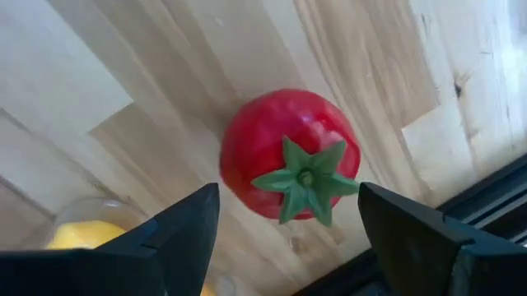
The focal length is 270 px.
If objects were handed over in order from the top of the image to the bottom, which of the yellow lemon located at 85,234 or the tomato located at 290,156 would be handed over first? the tomato
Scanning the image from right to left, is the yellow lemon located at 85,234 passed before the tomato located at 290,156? no
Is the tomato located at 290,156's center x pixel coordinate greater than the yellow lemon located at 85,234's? yes
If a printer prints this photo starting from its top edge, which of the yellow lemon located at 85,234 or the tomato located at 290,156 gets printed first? the tomato
